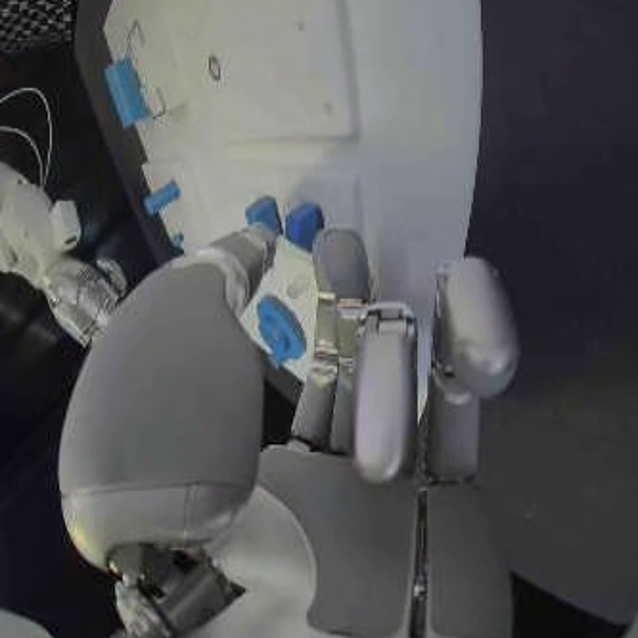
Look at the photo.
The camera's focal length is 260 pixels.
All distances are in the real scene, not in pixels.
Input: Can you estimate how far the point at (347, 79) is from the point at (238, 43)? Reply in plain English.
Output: I get 7 cm.
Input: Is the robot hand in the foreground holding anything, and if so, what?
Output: Possibly a small blue piece
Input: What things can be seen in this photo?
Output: Grey robot hand, white board, blue pieces, white cables, another robotic part
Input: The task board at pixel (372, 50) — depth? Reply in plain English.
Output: Roughly 8 cm.
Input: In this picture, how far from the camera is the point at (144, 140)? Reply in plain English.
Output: 25 cm from the camera.
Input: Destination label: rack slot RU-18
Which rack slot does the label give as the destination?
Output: The label gives rack slot RU-18 as the destination.
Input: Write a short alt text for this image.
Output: A grey robot hand reaches over a white board with several blue pieces on it.
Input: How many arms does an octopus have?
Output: Eight
